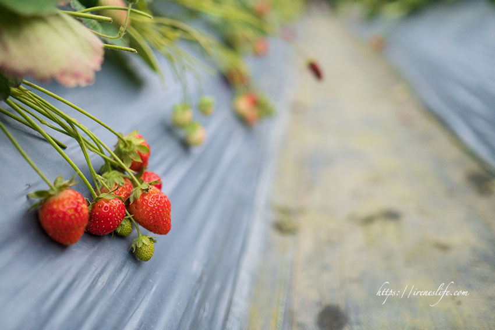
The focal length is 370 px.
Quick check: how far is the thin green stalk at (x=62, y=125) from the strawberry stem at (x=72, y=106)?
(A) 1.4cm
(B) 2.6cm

(A) 1.4cm

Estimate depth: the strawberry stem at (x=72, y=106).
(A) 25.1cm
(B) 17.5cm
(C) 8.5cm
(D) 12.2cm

(A) 25.1cm

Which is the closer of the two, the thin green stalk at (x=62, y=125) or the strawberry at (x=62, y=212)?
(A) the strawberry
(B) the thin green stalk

(A) the strawberry

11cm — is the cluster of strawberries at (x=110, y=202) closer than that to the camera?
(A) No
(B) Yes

(A) No

